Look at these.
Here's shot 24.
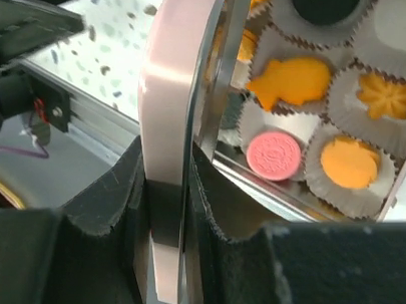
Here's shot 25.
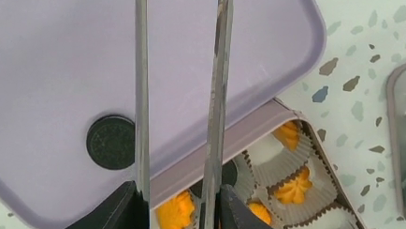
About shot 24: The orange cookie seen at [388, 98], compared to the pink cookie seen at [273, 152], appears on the right side in the image.
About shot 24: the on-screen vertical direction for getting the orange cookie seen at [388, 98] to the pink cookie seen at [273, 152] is down
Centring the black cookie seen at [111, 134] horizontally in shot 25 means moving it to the right.
